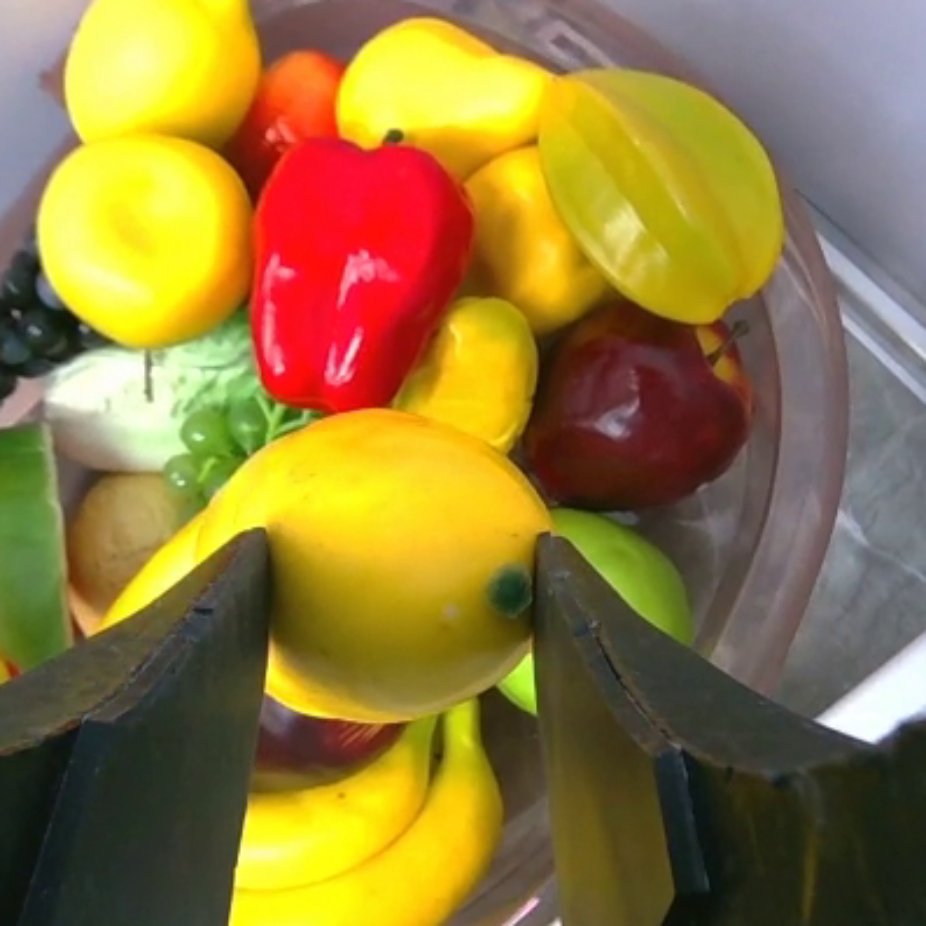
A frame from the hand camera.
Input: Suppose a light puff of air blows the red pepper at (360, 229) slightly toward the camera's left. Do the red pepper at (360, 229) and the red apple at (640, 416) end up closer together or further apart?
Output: further apart
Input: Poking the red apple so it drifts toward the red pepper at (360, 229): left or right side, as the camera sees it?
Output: right
